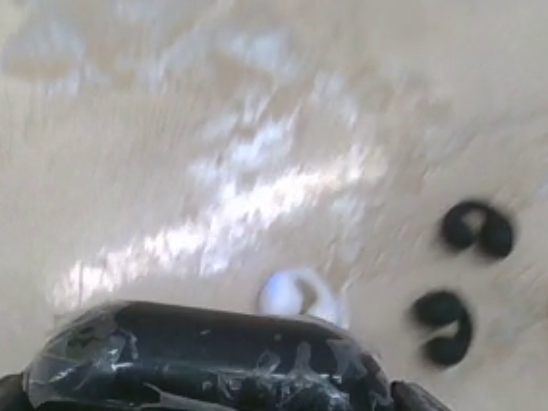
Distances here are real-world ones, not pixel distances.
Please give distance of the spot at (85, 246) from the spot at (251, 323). 129 mm
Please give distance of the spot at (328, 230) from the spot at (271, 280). 31 mm
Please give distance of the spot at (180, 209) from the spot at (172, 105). 37 mm
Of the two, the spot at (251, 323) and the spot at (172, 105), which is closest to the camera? the spot at (251, 323)
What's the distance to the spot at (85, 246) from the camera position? 247 mm
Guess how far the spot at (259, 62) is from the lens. 277 mm
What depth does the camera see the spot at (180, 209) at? 257 mm
